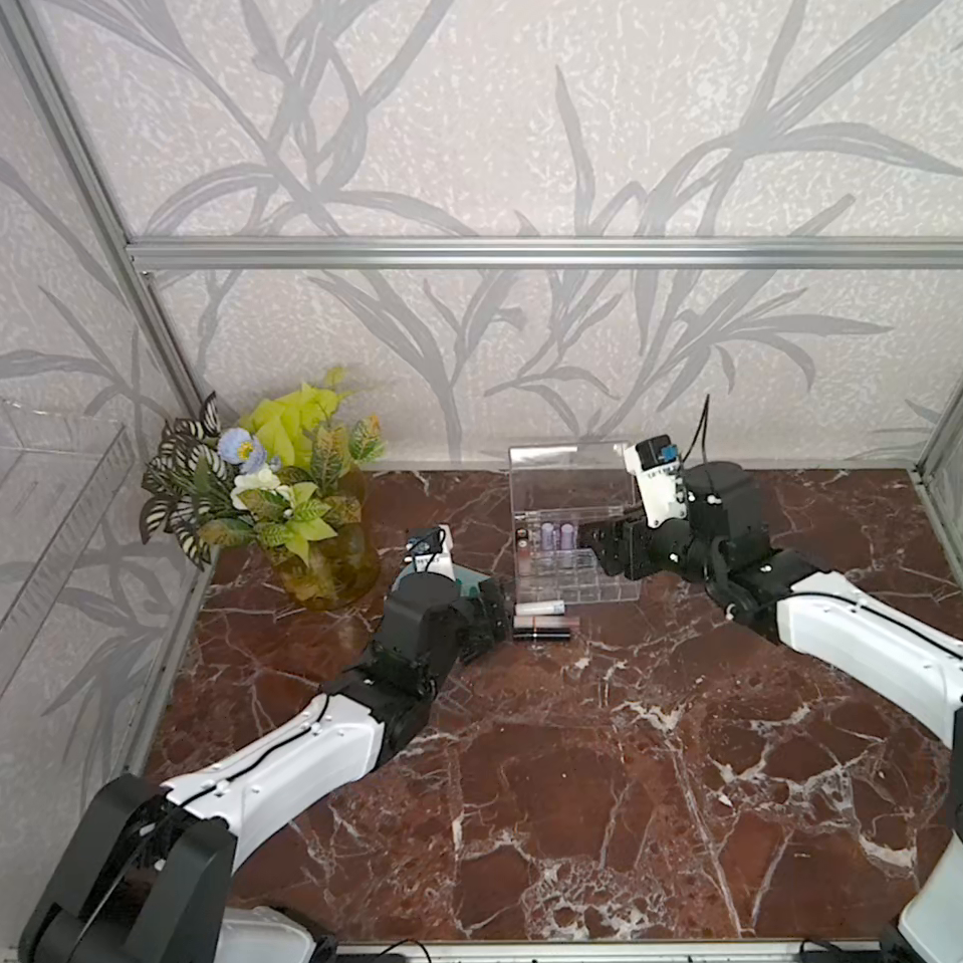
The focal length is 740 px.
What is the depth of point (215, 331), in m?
1.071
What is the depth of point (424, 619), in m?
0.649
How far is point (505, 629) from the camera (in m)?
0.802
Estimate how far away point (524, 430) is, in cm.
122.1
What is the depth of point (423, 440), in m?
1.236
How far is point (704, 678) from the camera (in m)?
0.987
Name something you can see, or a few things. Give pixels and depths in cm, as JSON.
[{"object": "artificial plant in vase", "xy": [284, 479], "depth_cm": 90.5}]
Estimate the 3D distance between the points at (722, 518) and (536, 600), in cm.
41.6
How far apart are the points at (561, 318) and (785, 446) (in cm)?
45.6
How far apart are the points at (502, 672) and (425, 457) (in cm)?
44.2
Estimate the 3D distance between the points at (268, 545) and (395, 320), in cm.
38.3
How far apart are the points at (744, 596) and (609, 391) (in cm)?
58.8
